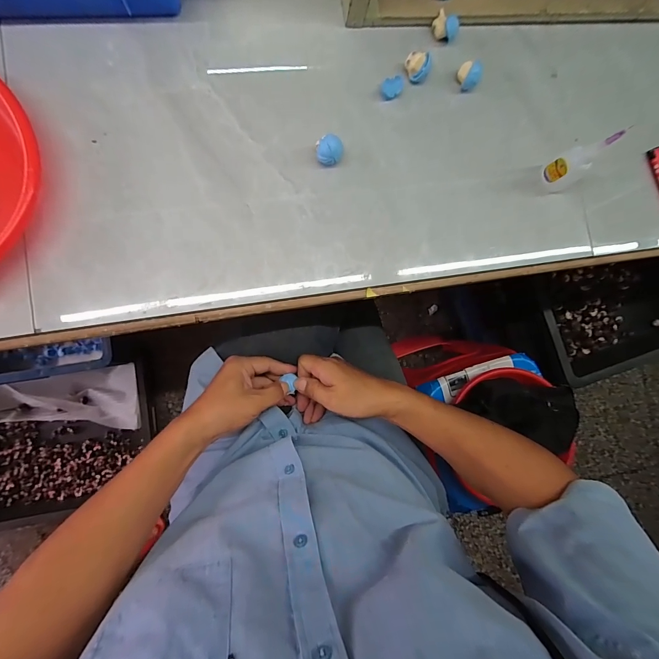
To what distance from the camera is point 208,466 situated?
441 mm

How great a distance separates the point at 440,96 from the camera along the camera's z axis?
1.258 feet

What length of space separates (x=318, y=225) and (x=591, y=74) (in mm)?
384

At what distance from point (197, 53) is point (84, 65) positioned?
111mm

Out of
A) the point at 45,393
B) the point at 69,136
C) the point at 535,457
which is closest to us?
the point at 69,136

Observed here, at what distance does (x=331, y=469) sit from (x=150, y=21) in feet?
1.676

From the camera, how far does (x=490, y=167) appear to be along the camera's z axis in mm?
390

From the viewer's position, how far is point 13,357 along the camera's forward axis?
84.4cm

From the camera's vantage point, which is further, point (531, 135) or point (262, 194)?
point (531, 135)

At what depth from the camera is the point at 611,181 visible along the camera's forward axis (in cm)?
44.4

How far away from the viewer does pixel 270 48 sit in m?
0.363

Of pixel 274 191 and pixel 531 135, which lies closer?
pixel 274 191

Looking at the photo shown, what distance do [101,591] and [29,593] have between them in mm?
53

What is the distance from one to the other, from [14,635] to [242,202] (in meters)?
0.404

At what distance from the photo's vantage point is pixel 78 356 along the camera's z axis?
2.840 feet

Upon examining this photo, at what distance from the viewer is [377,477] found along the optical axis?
15.35 inches

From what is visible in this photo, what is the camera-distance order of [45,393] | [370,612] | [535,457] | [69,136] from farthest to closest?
[45,393] > [535,457] > [69,136] > [370,612]

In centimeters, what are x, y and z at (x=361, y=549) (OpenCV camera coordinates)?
(2.9, 19.6, 31.0)

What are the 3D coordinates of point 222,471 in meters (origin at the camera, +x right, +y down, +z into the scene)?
(-0.124, 0.165, 0.403)

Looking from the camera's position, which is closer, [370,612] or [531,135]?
[370,612]

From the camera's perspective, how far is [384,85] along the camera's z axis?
14.58 inches

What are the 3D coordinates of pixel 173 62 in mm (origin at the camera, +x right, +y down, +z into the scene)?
(-162, -277, 350)

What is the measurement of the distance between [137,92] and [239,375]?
31.3 centimetres
